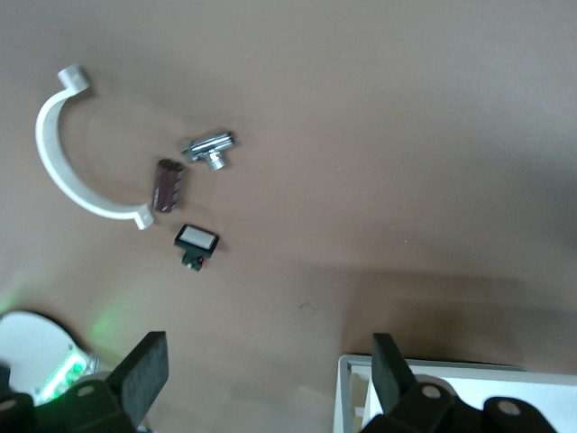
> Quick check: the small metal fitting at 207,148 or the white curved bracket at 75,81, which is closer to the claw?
the small metal fitting
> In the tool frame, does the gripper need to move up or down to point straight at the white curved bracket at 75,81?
up
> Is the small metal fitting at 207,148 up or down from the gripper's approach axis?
up
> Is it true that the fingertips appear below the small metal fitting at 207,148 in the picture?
yes
